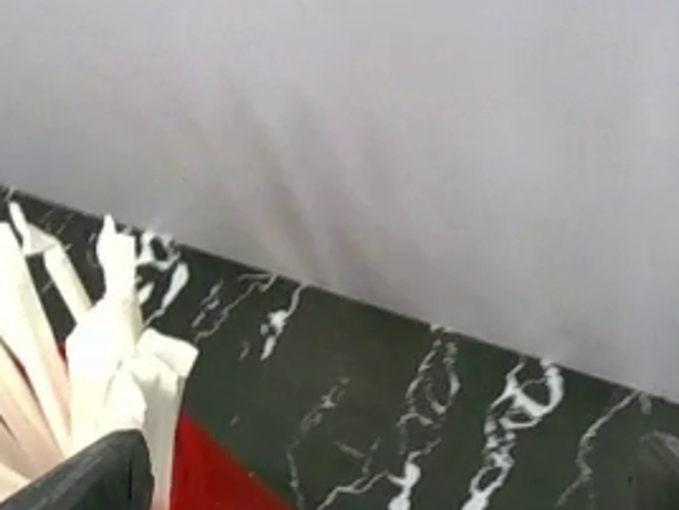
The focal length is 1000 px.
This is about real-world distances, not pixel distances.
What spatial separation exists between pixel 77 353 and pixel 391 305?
0.238 metres

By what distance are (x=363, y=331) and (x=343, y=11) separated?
0.729ft

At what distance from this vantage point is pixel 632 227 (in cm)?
33.2

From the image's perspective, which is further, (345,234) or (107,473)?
(345,234)

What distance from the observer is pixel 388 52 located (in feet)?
1.009

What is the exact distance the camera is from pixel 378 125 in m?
0.348

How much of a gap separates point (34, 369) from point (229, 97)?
0.122 m

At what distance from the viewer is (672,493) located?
0.124 m

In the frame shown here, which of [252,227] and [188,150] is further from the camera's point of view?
[252,227]

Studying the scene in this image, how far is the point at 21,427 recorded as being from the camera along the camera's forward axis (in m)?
0.338

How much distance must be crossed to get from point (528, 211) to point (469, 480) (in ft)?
0.485

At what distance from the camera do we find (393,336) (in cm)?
48.9

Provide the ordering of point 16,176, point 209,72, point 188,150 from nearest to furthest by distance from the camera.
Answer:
point 209,72
point 188,150
point 16,176

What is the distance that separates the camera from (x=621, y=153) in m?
0.300

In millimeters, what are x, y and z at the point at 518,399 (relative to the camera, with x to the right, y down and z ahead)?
(84, 68, 457)

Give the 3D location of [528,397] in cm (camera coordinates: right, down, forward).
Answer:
(8.8, 6.6, 45.6)

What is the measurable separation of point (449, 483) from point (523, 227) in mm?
140

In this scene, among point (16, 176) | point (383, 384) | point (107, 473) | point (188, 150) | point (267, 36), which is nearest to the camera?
point (107, 473)

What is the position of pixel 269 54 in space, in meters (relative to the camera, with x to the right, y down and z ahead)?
(-0.023, -0.066, 0.339)

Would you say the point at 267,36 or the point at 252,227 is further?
the point at 252,227

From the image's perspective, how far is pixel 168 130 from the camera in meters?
0.428

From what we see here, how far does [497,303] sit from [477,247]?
0.048 m

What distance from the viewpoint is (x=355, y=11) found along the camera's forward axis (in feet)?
0.979
